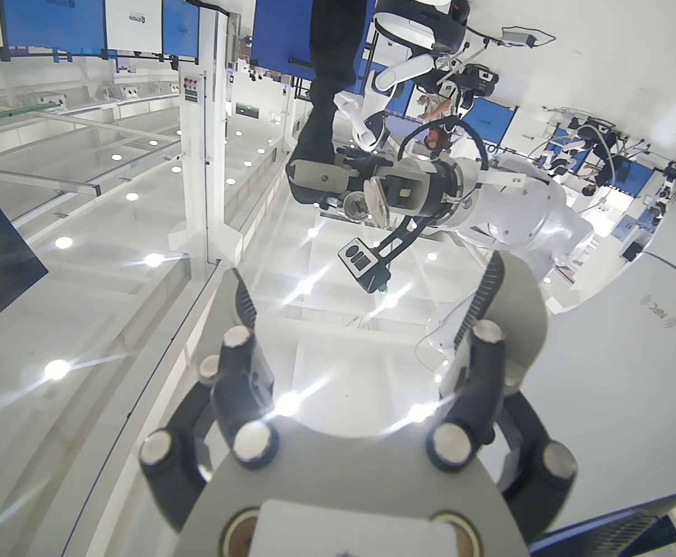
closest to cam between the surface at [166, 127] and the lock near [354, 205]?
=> the lock near [354, 205]
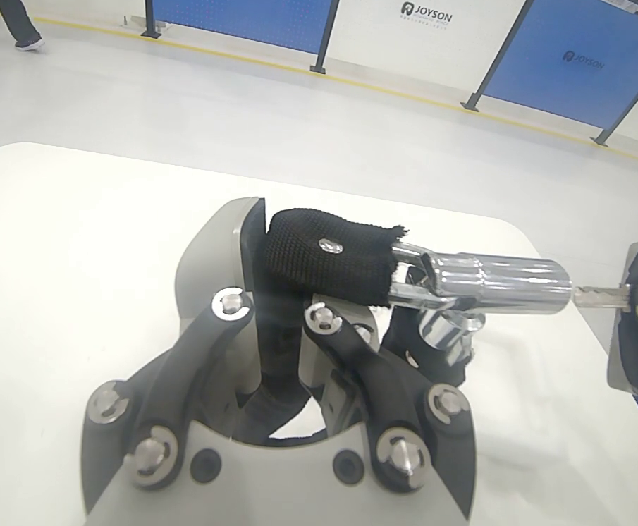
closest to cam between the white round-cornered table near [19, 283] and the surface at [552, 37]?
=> the white round-cornered table near [19, 283]
